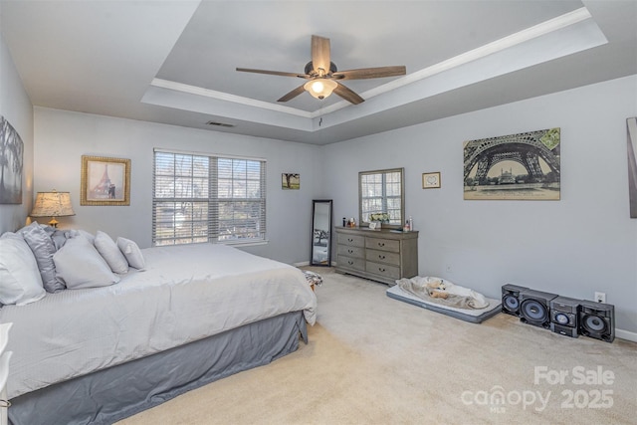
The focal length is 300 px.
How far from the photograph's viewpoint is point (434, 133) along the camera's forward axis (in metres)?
4.35

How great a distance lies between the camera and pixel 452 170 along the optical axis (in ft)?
13.7

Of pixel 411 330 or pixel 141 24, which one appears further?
pixel 411 330

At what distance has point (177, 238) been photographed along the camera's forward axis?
15.3 ft

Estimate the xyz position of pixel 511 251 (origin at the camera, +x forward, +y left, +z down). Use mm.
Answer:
(3607, -2313, 466)

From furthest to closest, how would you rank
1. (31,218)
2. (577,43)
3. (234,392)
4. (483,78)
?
(31,218) > (483,78) > (577,43) > (234,392)

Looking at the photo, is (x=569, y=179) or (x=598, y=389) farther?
(x=569, y=179)

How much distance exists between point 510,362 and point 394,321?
107cm

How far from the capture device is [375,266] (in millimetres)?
4672

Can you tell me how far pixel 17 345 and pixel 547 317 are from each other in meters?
4.06

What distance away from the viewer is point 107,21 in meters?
1.97

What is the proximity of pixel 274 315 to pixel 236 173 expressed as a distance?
3383mm

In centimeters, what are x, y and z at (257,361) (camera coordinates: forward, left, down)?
(233, 48, 116)

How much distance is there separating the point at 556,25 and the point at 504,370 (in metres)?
2.77

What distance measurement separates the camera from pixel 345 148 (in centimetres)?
578

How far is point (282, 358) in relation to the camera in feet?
7.97

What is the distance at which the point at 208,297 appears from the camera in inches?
83.0

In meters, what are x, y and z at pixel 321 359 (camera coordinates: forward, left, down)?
(2.41, -0.03, 1.18)

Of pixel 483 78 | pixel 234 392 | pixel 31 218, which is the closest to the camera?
pixel 234 392

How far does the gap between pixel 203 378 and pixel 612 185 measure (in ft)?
13.2

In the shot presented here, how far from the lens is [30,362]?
1494 mm

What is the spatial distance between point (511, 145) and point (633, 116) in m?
1.01
